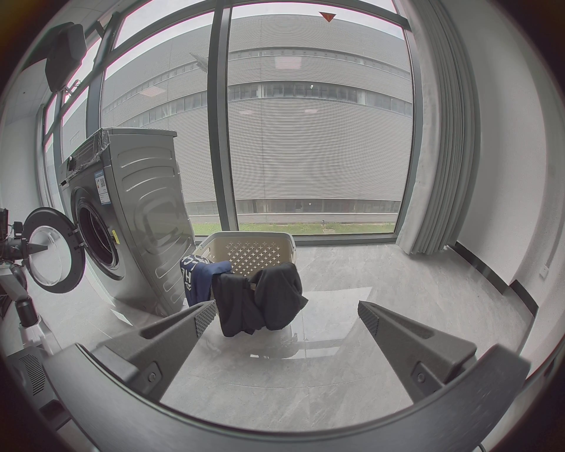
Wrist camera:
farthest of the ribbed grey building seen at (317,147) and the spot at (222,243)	the ribbed grey building seen at (317,147)
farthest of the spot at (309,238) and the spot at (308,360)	the spot at (309,238)
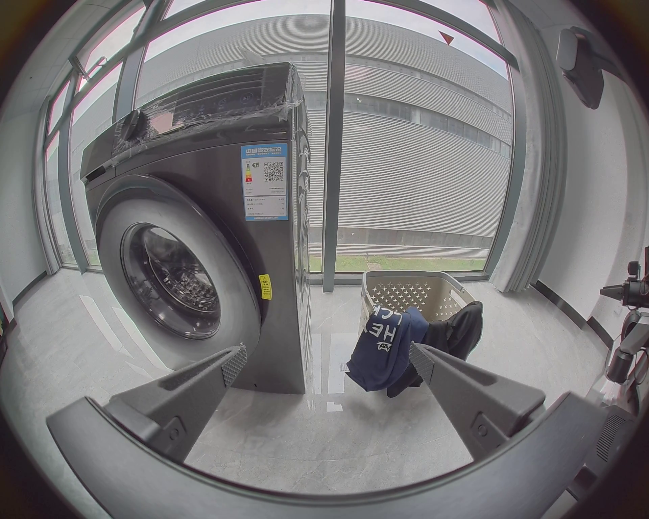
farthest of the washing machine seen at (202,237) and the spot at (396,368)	the spot at (396,368)
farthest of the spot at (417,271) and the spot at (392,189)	the spot at (392,189)
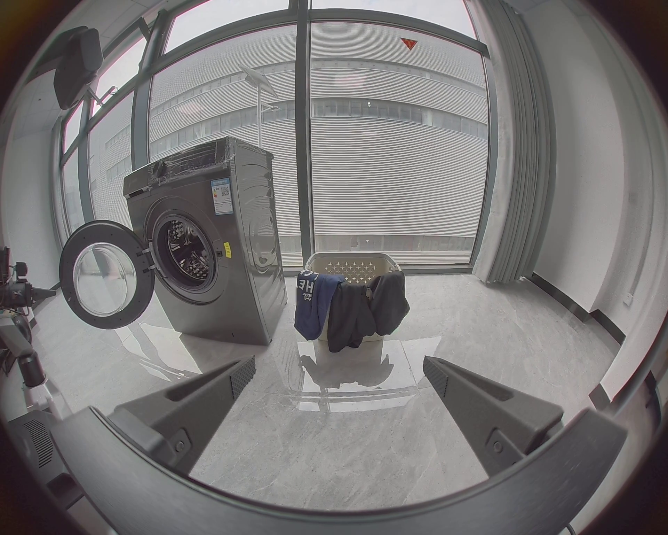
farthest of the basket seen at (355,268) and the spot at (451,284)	the spot at (451,284)
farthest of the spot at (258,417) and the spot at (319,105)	the spot at (319,105)
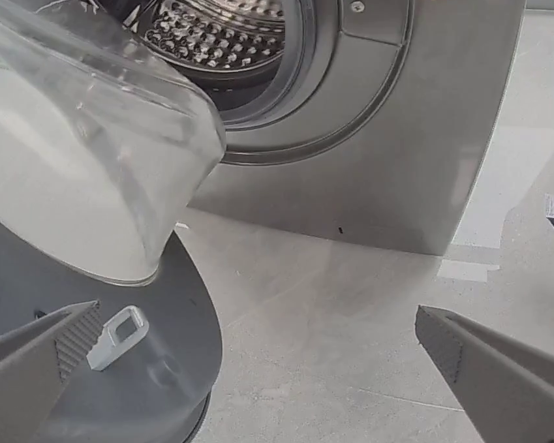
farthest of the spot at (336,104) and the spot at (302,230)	the spot at (302,230)
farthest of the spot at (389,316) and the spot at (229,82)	the spot at (389,316)
